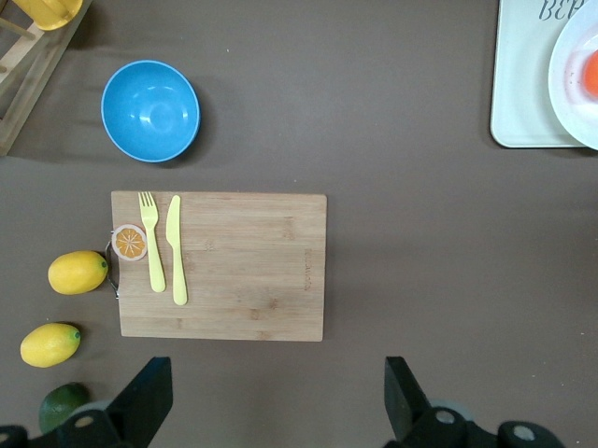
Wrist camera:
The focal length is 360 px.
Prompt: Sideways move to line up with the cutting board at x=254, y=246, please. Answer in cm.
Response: Just about 6.3 cm to the left.

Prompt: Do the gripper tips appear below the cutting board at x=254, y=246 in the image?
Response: Yes.

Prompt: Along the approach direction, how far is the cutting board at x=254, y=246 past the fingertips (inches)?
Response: Approx. 15.6 in.

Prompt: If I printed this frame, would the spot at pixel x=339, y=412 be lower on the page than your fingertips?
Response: Yes.

